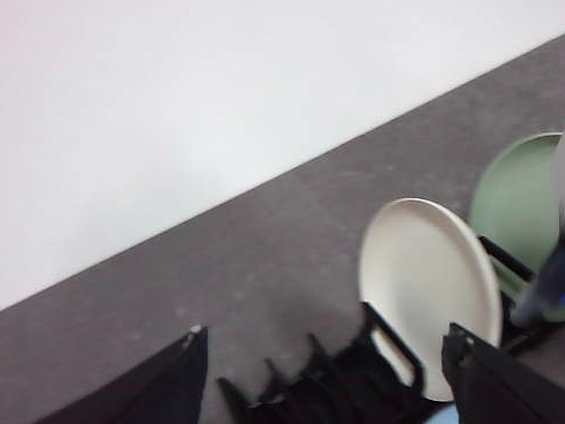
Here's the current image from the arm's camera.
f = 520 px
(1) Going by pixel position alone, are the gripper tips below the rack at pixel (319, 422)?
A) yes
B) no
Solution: B
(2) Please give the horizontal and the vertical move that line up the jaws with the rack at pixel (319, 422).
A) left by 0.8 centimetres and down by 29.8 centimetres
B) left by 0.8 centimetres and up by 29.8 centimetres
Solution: A
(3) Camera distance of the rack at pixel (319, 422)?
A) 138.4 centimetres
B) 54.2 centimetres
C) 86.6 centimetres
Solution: B
